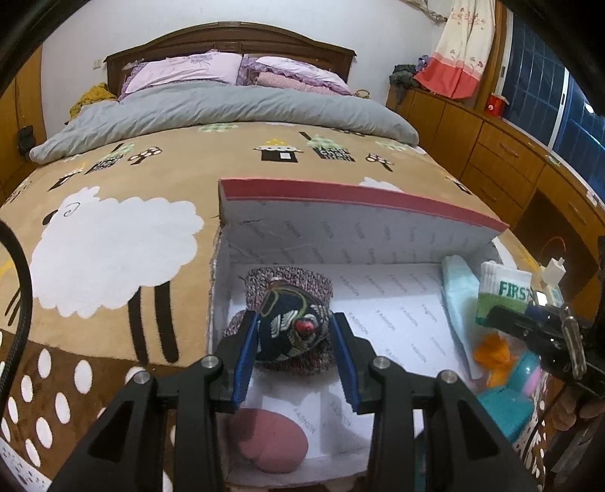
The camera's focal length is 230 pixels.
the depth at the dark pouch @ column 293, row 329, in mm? 101
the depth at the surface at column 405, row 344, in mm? 170
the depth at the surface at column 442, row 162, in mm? 1300
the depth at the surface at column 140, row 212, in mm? 264
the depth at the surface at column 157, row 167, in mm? 372
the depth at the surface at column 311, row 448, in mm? 117
